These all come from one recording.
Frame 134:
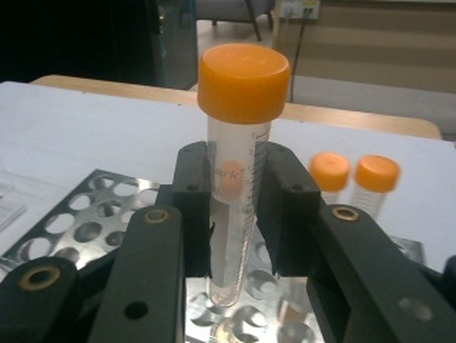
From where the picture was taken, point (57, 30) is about 1264 mm away.
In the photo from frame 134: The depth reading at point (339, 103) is 2091 mm.
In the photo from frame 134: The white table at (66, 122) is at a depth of 476 mm.
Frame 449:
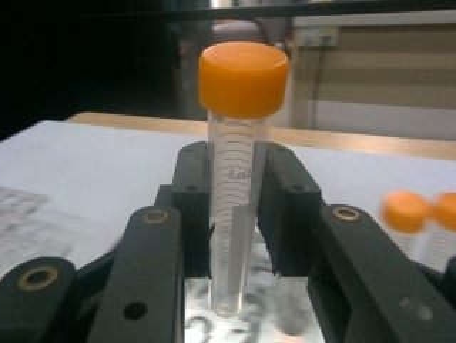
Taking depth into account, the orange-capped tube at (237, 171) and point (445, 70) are 1613 mm apart.
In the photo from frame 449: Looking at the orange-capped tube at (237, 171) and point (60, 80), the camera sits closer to the orange-capped tube at (237, 171).
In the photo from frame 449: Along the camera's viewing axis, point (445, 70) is 1344 mm out.
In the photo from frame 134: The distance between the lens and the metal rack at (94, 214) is 212 mm.
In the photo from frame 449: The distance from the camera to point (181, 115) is 1777 mm.
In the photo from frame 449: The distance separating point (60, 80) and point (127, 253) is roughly 1395 mm.
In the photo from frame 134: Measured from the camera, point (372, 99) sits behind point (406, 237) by 1853 mm.
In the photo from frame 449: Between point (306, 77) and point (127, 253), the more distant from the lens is point (306, 77).
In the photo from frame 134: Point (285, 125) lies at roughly 468 mm from the camera.
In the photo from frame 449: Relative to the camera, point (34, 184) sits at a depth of 438 mm.
